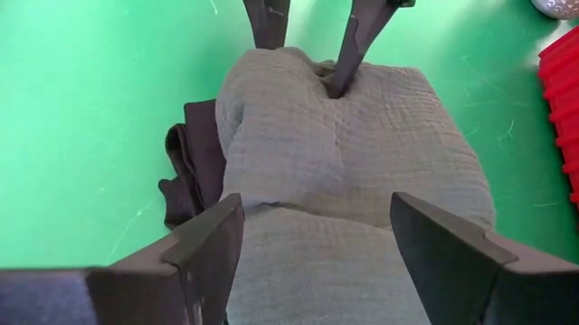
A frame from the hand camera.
Pixel (249, 269) sits fourteen centimetres from the camera.
The black garment at (195, 162) sits nineteen centimetres from the camera.
Pixel (533, 171) sits thirty-one centimetres from the camera.
Pixel (98, 102) sits twenty-two centimetres from the camera.
Pixel (338, 236) sits fifteen centimetres from the camera.
Pixel (365, 223) sits seventeen centimetres from the camera.
Pixel (209, 312) sits seven centimetres from the camera.
